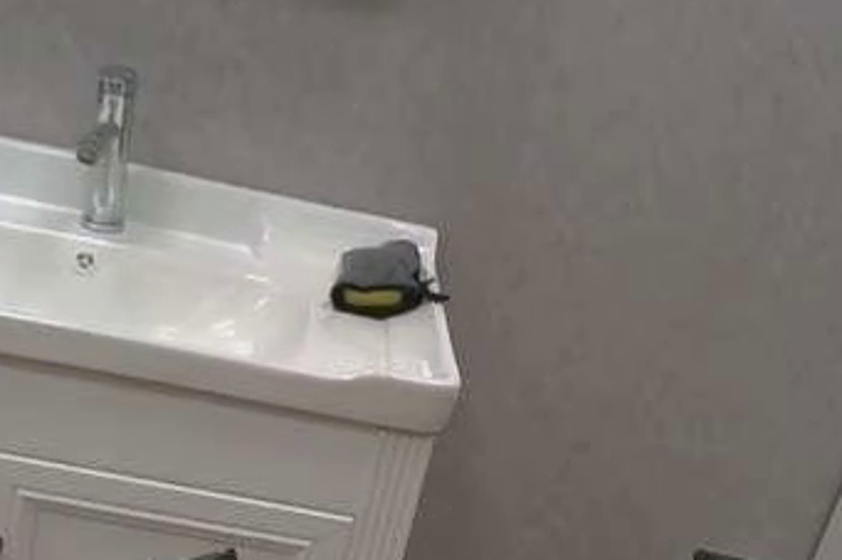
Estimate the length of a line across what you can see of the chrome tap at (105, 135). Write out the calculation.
True span ~ 19.3 cm
Edges: (96, 230), (112, 66)
Apparent span = sqrt((112 - 96)**2 + (230 - 66)**2) = 165 px
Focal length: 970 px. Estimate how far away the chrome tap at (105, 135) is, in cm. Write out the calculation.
Depth = focal length * true span / apparent span = 970 * 19.3 / 165 = 113.5 cm
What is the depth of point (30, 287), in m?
1.090
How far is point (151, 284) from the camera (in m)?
1.111
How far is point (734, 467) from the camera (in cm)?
137.4
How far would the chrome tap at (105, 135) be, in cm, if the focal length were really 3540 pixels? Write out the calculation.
Depth = focal length * true span / apparent span = 3540 * 19.3 / 165 = 414.1 cm
